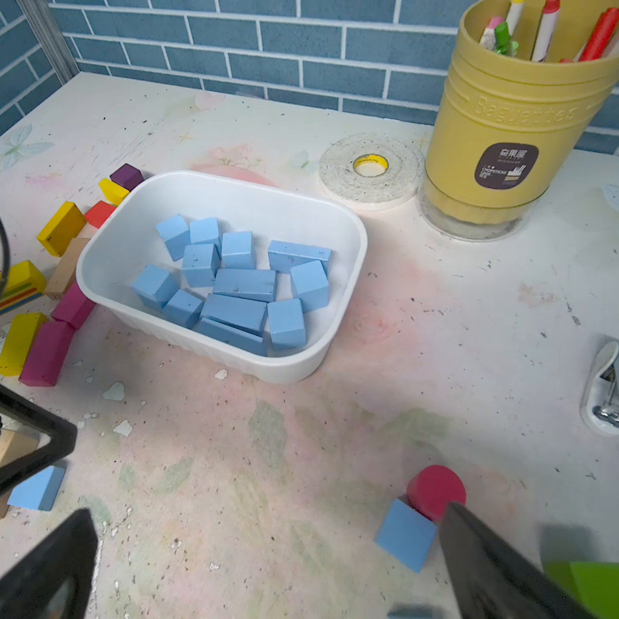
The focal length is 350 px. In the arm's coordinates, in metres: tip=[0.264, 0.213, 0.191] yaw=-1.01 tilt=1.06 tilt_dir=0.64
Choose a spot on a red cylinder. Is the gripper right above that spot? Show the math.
Red cylinder: at (435, 490)
Going straight down, the gripper lands at: (295, 553)
Offset right in the image ~ 0.094 m
Offset up in the image ~ 0.032 m
Image right, in the arm's axes = (cos(yaw), sin(yaw)) = (cos(-1.01), sin(-1.01)) = (0.532, -0.847)
Image up, in the arm's axes = (-sin(yaw), cos(yaw)) = (0.847, 0.532)
Move = offset right * image right + offset up * image up = 0.094 * (0.532, -0.847) + 0.032 * (0.847, 0.532) = (0.077, -0.063) m
Goal = tip + move = (0.264, 0.213) + (0.077, -0.063) = (0.341, 0.150) m
Length of the move = sqrt(0.077**2 + (-0.063)**2) = 0.099 m
Lined up (within 0.02 m)? 0.099 >= 0.02, so no
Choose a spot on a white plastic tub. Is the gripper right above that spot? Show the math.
White plastic tub: at (294, 367)
Going straight down, the gripper lands at: (295, 553)
Offset right in the image ~ 0.008 m
Offset up in the image ~ 0.106 m
Image right, in the arm's axes = (cos(yaw), sin(yaw)) = (cos(-1.01), sin(-1.01)) = (0.532, -0.847)
Image up, in the arm's axes = (-sin(yaw), cos(yaw)) = (0.847, 0.532)
Move = offset right * image right + offset up * image up = 0.008 * (0.532, -0.847) + 0.106 * (0.847, 0.532) = (0.094, 0.050) m
Goal = tip + move = (0.264, 0.213) + (0.094, 0.050) = (0.358, 0.263) m
Length of the move = sqrt(0.094**2 + 0.050**2) = 0.106 m
Lined up (within 0.02 m)? 0.106 >= 0.02, so no
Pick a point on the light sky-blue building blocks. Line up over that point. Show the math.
Light sky-blue building blocks: at (244, 284)
Going straight down, the gripper lands at: (295, 553)
Offset right in the image ~ -0.039 m
Offset up in the image ~ 0.211 m
Image right, in the arm's axes = (cos(yaw), sin(yaw)) = (cos(-1.01), sin(-1.01)) = (0.532, -0.847)
Image up, in the arm's axes = (-sin(yaw), cos(yaw)) = (0.847, 0.532)
Move = offset right * image right + offset up * image up = -0.039 * (0.532, -0.847) + 0.211 * (0.847, 0.532) = (0.158, 0.145) m
Goal = tip + move = (0.264, 0.213) + (0.158, 0.145) = (0.422, 0.358) m
Length of the move = sqrt(0.158**2 + 0.145**2) = 0.214 m
Lined up before moving (within 0.02 m)? 0.214 >= 0.02, so no
